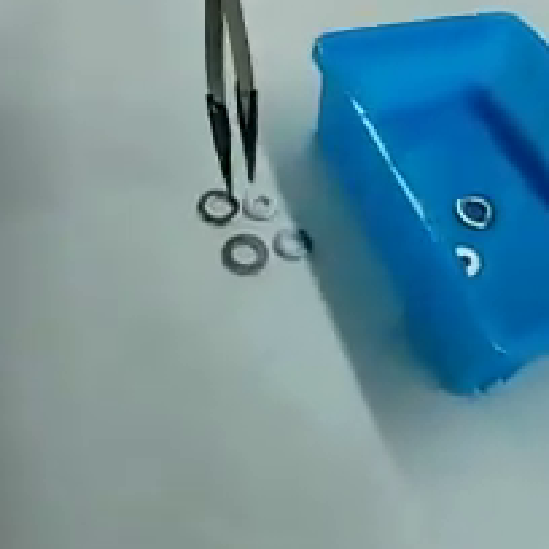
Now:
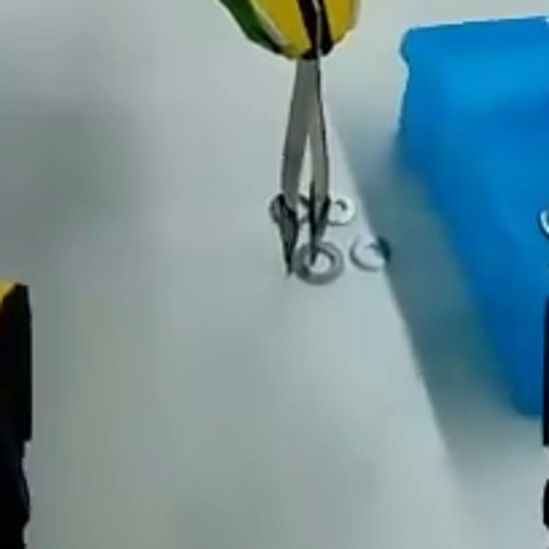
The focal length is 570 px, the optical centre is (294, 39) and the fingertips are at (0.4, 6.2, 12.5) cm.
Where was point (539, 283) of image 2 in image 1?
[454, 267]
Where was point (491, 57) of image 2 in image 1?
[402, 58]
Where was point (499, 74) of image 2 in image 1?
[410, 72]
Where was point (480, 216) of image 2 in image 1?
[397, 206]
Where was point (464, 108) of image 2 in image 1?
[377, 106]
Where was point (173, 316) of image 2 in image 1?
[107, 307]
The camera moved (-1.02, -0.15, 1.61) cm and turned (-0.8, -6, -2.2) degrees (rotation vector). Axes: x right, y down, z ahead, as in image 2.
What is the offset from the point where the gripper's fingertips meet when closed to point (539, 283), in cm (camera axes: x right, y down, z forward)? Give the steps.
Same point in image 1: (454, 267)
Lens distortion: too large to triangulate
Depth by eye ≈ 14.9 cm
Right of the camera ≈ 7.4 cm
Down from the camera ≈ 7.4 cm
Offset = (right, down, depth) - fingertips = (7.4, 7.4, 14.9) - (0.4, 6.2, 12.5) = (7.0, 1.2, 2.4) cm
Would closing now pinch that exact spot? no
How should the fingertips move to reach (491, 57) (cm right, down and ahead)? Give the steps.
Same point in image 1: (402, 58)
Lens distortion: too large to triangulate
Depth by eye ≈ 25.8 cm
Right of the camera ≈ 9.3 cm
Down from the camera ≈ 0.9 cm
Offset = (right, down, depth) - fingertips = (9.3, 0.9, 25.8) - (0.4, 6.2, 12.5) = (8.9, -5.3, 13.3) cm
Would closing now pinch that exact spot? no
